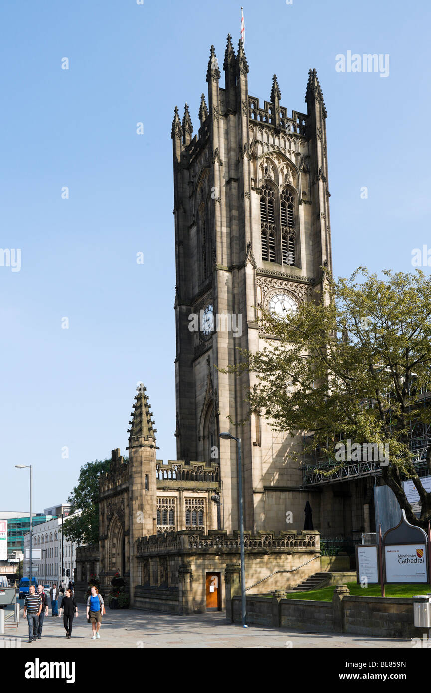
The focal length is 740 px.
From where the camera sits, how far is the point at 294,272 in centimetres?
6059

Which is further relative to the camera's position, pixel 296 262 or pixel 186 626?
pixel 296 262

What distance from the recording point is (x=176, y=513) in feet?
158

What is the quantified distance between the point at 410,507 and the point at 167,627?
10.8 meters

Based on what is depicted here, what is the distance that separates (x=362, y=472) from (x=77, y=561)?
95.3 ft

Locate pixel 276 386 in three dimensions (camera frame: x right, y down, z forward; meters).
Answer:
(2.65, 1.73, 32.19)

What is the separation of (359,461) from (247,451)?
28.2ft

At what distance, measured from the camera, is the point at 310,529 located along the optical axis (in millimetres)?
49062

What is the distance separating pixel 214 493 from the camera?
50.8 metres

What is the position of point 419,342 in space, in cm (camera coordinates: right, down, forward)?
(795, -15, 2869)

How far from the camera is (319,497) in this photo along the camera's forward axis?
54.5 m

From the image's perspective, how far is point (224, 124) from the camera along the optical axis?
60156 millimetres

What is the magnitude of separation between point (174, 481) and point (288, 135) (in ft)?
107

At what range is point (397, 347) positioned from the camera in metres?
29.4

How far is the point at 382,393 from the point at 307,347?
3882 mm

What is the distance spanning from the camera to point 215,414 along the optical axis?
182 ft

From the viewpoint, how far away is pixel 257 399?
33281mm

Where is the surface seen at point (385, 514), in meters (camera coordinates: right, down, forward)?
(10.05, 9.89, 43.47)

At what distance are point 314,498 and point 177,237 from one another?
26.9m
